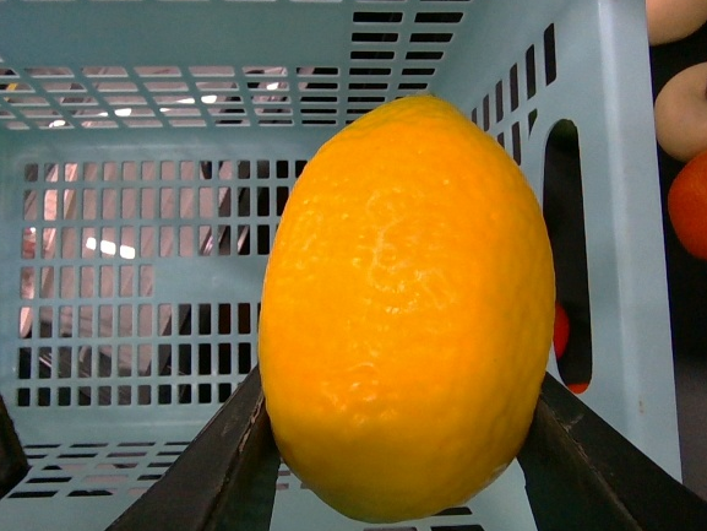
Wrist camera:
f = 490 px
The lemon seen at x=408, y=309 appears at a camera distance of 7 cm.
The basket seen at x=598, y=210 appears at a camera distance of 18 cm.
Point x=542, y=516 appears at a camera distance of 8 cm.
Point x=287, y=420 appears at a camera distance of 7 cm.
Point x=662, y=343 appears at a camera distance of 16 cm.
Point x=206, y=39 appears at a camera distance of 25 cm.
